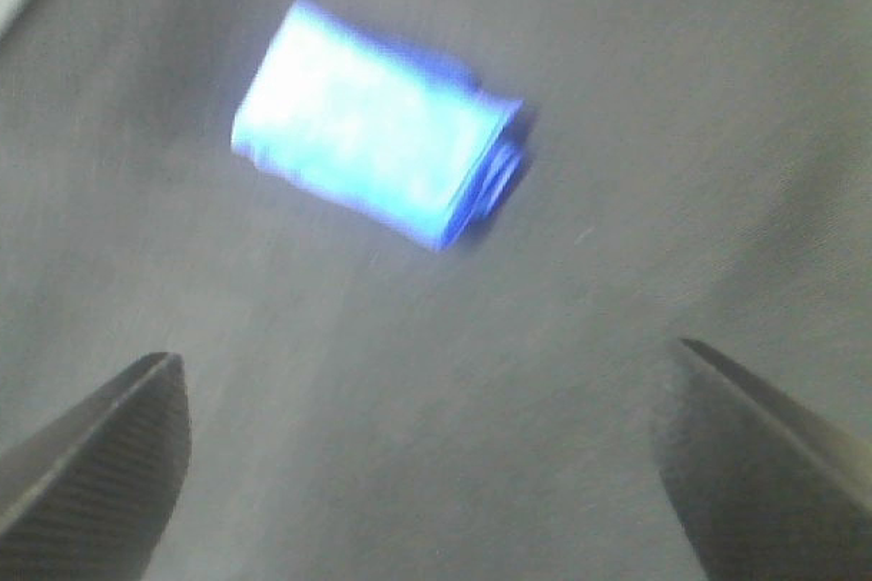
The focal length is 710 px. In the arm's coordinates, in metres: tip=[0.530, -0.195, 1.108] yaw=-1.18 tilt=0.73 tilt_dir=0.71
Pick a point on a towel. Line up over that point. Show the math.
Towel: at (372, 158)
Where the gripper would land: (557, 437)
Gap right in the image ≈ -0.106 m
Gap up in the image ≈ 0.180 m
Image right, in the arm's axes = (cos(yaw), sin(yaw)) = (cos(-1.18), sin(-1.18)) = (0.381, -0.925)
Image up, in the arm's axes = (-sin(yaw), cos(yaw)) = (0.925, 0.381)
Move = gap right × image right + gap up × image up = -0.106 × (0.381, -0.925) + 0.180 × (0.925, 0.381) = (0.126, 0.167) m
Goal = tip + move = (0.530, -0.195) + (0.126, 0.167) = (0.656, -0.028) m
Distance to move = √(0.126² + 0.167²) = 0.209 m
Lined up before the move (within 0.02 m)? 0.209 ≥ 0.02, so no
